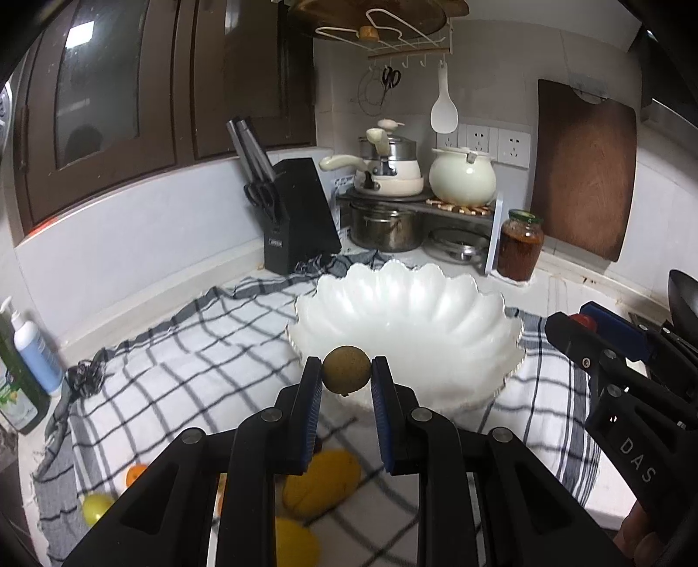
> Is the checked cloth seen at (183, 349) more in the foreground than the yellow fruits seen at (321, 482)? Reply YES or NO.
NO
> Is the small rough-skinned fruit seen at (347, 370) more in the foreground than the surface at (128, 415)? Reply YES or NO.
YES
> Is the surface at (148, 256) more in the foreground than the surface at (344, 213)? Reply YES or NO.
YES
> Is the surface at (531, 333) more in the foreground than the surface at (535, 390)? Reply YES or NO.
NO
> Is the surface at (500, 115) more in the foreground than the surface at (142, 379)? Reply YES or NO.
NO
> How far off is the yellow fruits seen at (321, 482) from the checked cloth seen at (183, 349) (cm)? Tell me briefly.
Roughly 29.3 cm in a straight line.
